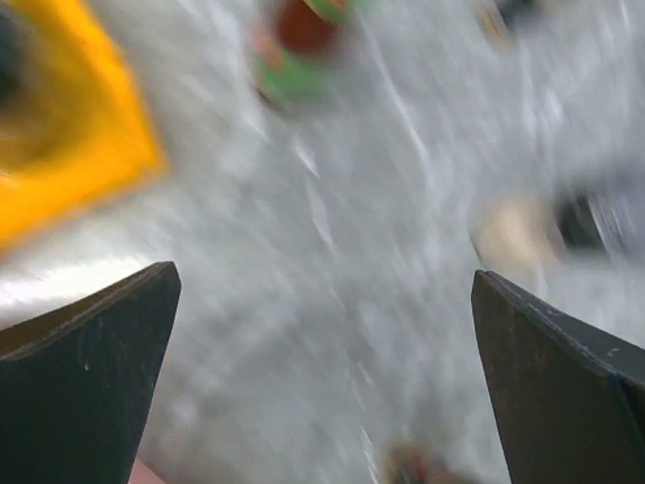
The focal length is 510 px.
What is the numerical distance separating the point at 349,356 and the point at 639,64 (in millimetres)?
395

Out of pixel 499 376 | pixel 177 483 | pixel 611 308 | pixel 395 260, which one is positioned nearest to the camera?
pixel 499 376

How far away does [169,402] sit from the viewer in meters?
0.328

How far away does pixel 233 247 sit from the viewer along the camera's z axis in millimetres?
349

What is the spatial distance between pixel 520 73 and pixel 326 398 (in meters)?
0.313

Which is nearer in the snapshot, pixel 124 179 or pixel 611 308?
pixel 124 179

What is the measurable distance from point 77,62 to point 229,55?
0.099m

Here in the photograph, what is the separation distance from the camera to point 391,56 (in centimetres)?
39.7

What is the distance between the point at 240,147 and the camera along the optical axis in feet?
1.172

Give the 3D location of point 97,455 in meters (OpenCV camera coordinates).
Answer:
(-0.046, 0.043, 0.107)

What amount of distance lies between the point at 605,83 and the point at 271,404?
1.331 feet

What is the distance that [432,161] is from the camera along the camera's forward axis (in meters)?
0.397

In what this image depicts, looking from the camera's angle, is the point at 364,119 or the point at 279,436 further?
the point at 364,119

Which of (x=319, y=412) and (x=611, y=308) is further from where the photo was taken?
(x=611, y=308)

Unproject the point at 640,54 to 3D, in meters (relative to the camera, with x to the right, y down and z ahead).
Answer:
(0.309, -0.182, 0.472)

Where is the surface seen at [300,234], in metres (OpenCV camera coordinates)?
(-0.015, -0.005, 0.362)

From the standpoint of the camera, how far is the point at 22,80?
0.742 ft

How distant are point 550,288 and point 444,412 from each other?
5.34 inches

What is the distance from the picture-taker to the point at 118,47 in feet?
1.123

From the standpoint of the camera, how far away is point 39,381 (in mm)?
86

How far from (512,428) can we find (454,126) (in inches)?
12.96

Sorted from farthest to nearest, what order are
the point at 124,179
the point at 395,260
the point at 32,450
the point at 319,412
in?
the point at 395,260 > the point at 319,412 > the point at 124,179 > the point at 32,450

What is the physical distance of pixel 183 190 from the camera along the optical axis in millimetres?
344
